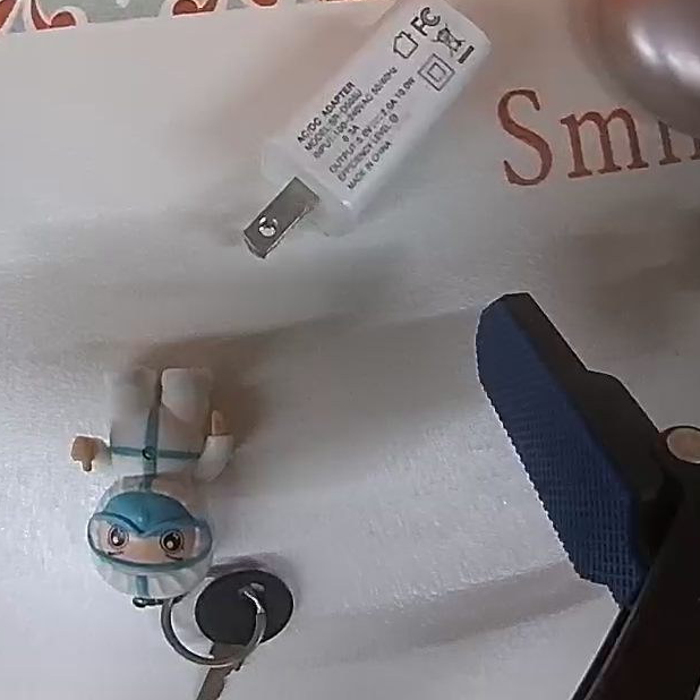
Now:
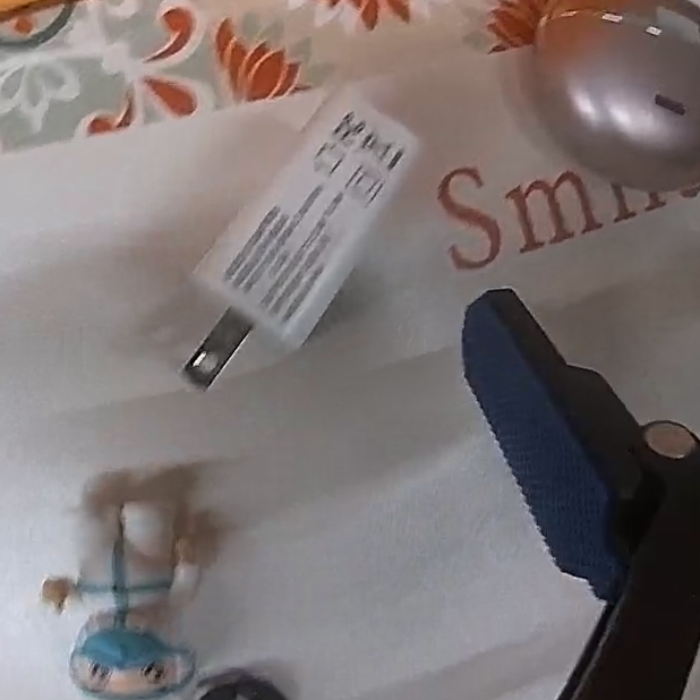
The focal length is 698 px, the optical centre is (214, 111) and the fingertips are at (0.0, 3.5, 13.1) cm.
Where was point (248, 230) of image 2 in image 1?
[321, 103]
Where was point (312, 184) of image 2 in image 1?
[386, 65]
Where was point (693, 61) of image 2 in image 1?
out of view
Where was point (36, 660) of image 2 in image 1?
[53, 535]
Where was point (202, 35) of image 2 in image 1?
out of view
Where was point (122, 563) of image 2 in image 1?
[156, 427]
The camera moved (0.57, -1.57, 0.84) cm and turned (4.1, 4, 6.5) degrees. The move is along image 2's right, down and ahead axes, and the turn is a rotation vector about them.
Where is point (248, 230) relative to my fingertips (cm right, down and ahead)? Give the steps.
Match in image 1: (321, 103)
Lens distortion: small
With the camera's turn undone = (321, 103) rotated by (-4.1, -4, -6.5) degrees = (273, 144)
Shift in y = 144 − 230 = -86 px
Pixels from centre = 144 − 111 = 33 px
Depth = (focal length × move down − pixels from centre × move ahead) ÷ shift = (698 × (-1.57) − 33 × 0.84) ÷ (-86) = (-1095.86 − 27.72) ÷ (-86) = -1123.58 ÷ (-86) = 13.1 cm
Right of the camera = (x − centre x) × depth ÷ focal length = (248 − 214) × 13.1 ÷ 698 = 0.6 cm
Down from the camera = (y − centre y) × depth ÷ focal length = (230 − 111) × 13.1 ÷ 698 = 2.2 cm
From the fingertips = (right, down, depth) − fingertips = (0.6, 2.2, 13.1) − (0.0, 3.5, 13.1) = (0.6, -1.3, 0.0) cm
If I closed now, would that point be between the fingertips? maybe
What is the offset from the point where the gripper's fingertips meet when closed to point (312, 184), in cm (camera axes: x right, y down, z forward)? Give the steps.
Match in image 1: (386, 65)
Lens distortion: small
With the camera's turn undone = (386, 65) rotated by (-4.1, -4, -6.5) degrees = (331, 99)
Shift in y = 99 − 184 = -85 px
Pixels from centre = 99 − 111 = -12 px
Depth = (focal length × move down − pixels from centre × move ahead) ÷ shift = (698 × (-1.57) − (-12) × 0.84) ÷ (-85) = (-1095.86 − (-10.08)) ÷ (-85) = -1085.78 ÷ (-85) = 12.8 cm
Right of the camera = (x − centre x) × depth ÷ focal length = (312 − 214) × 12.8 ÷ 698 = 1.8 cm
Down from the camera = (y − centre y) × depth ÷ focal length = (184 − 111) × 12.8 ÷ 698 = 1.3 cm
From the fingertips = (right, down, depth) − fingertips = (1.8, 1.3, 12.8) − (0.0, 3.5, 13.1) = (1.8, -2.2, -0.3) cm
If I closed now, would that point be between the fingertips? no
